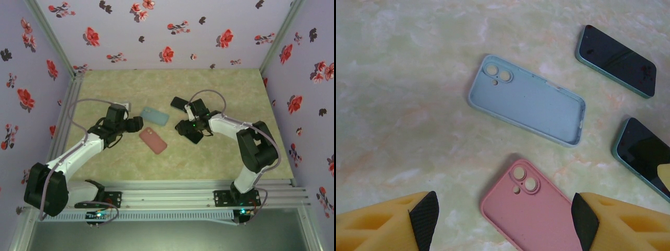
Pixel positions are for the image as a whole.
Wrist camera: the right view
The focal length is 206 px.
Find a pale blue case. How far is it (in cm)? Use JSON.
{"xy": [526, 99], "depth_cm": 26.0}
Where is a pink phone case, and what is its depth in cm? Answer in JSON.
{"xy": [531, 209], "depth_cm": 22.2}
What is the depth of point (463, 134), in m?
0.227
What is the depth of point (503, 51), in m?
0.275
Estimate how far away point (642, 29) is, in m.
0.380
